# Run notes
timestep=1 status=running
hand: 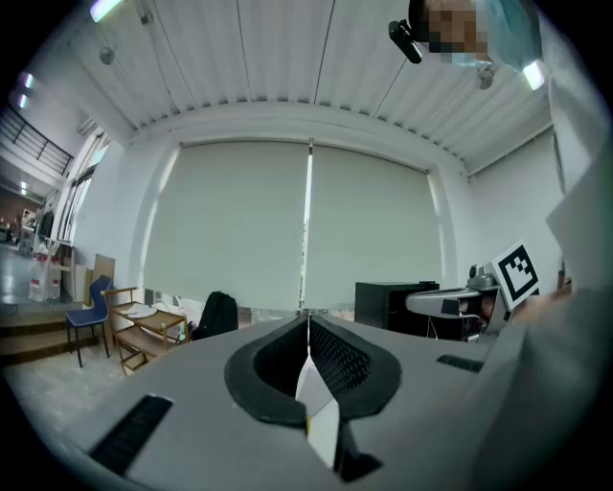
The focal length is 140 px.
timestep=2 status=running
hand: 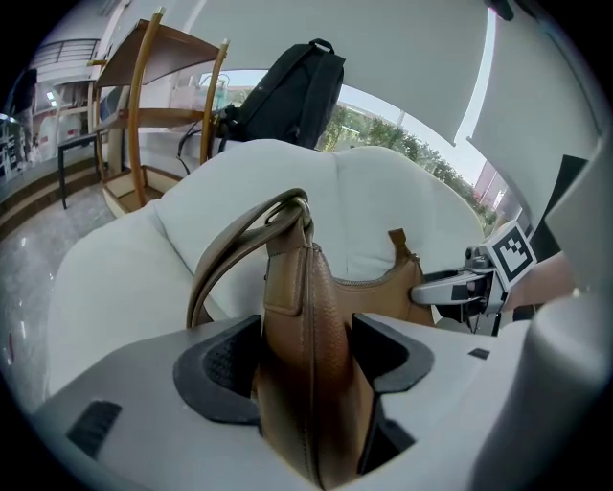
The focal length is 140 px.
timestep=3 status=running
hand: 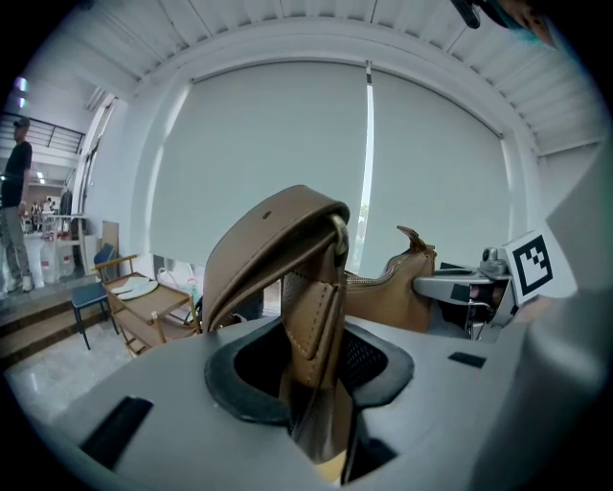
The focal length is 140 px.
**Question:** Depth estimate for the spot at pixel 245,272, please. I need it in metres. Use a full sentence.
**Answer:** The camera is separated from the spot at pixel 245,272 by 0.07m.

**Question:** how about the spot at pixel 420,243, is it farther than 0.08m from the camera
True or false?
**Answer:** True

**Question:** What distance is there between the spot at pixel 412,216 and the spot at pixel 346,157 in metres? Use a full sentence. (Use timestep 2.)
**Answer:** The spot at pixel 412,216 and the spot at pixel 346,157 are 0.16m apart.

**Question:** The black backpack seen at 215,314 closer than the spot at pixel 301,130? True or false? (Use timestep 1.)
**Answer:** True

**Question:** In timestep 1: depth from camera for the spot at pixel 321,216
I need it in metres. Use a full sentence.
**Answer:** From the lens, the spot at pixel 321,216 is about 1.33m away.

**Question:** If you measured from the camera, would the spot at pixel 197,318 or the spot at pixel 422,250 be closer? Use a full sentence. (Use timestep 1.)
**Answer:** The nearer to the camera, of the spot at pixel 197,318 and the spot at pixel 422,250, is the spot at pixel 197,318.

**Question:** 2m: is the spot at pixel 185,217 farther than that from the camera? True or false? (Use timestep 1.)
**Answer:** False

